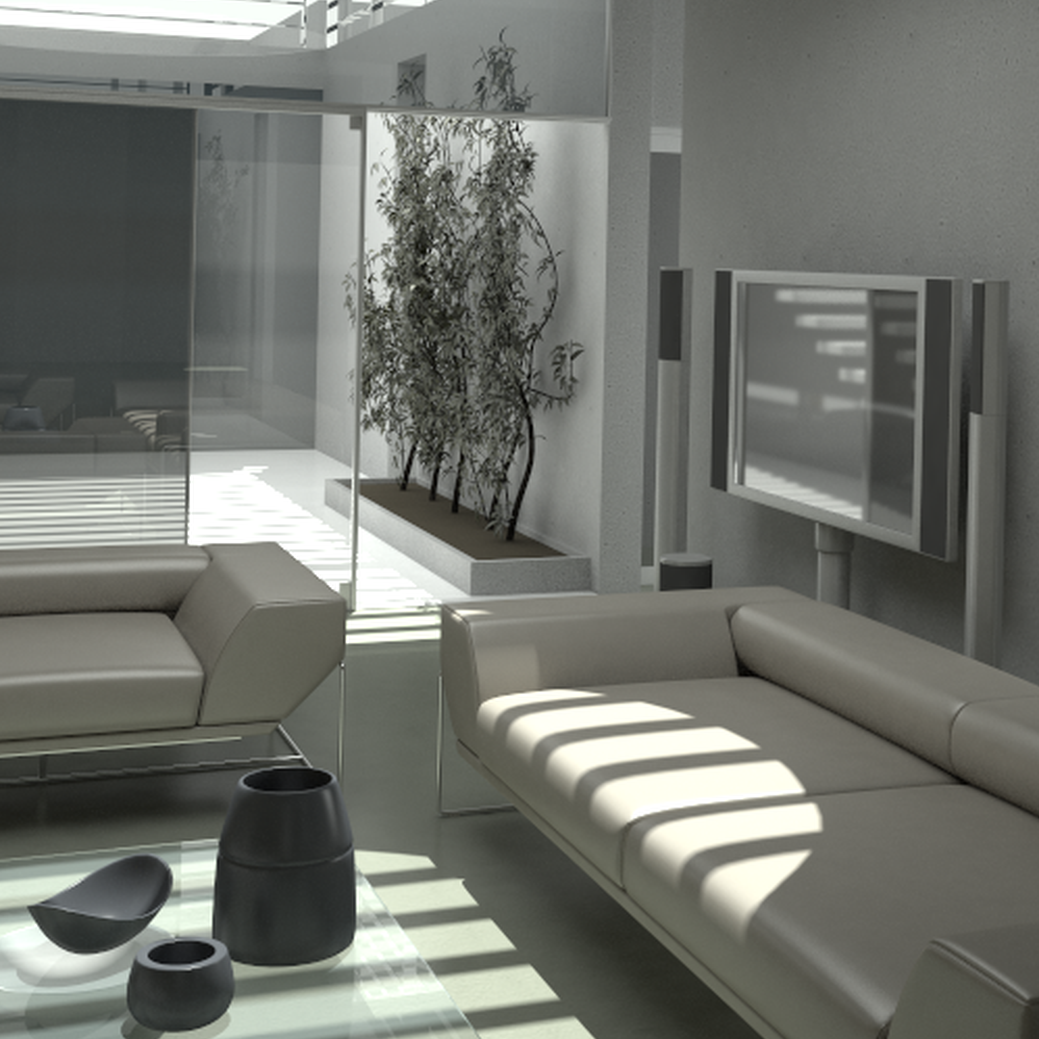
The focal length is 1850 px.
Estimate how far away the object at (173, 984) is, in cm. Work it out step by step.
Opposite edges: (127, 984), (235, 984)
Real size ≈ 18.2 cm
Apparent size = 235 - 127 = 108 px
Depth = focal length · real size / apparent size = 1850 · 18.2 / 108 = 311.8 cm
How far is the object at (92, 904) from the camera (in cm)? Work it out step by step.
Opposite edges: (48, 938), (171, 872)
Real size ≈ 26.1 cm
Apparent size = √((171 - 48)² + (938 - 872)²) = 140 px
Depth = focal length · real size / apparent size = 1850 · 26.1 / 140 = 344.9 cm
